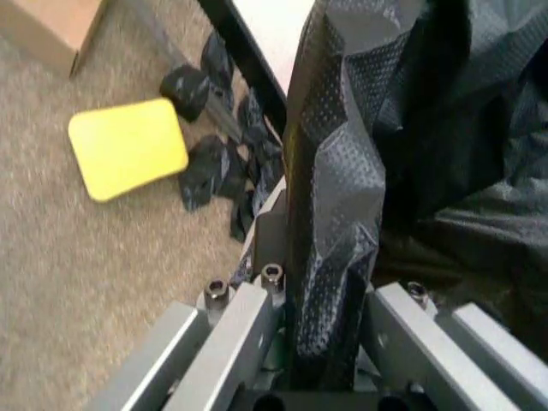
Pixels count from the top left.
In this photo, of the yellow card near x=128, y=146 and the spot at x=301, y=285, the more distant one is the yellow card near x=128, y=146.
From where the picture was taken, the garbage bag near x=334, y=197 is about 8 centimeters away.
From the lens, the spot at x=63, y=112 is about 28 centimeters away.
